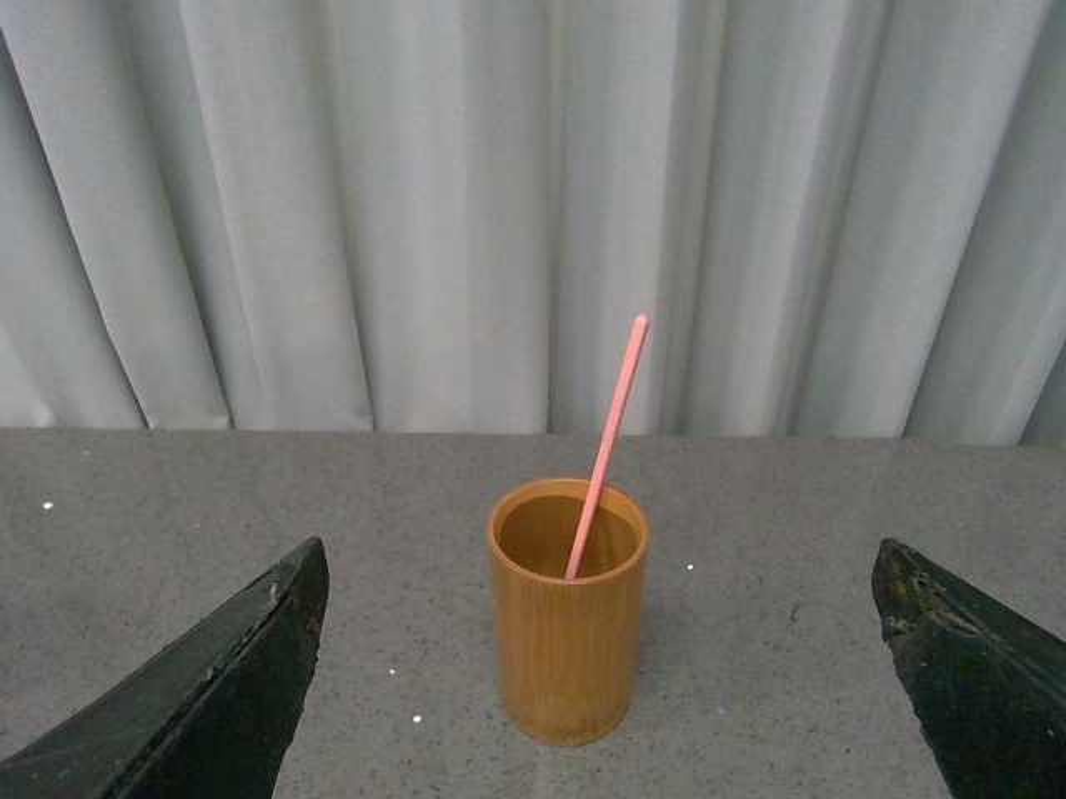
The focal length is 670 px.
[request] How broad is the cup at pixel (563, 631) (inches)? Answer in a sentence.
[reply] It measures about 2.9 inches.
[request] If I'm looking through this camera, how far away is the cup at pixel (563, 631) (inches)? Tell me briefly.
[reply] Approximately 12.7 inches.
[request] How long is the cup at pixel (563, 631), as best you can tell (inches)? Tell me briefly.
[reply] around 5.9 inches
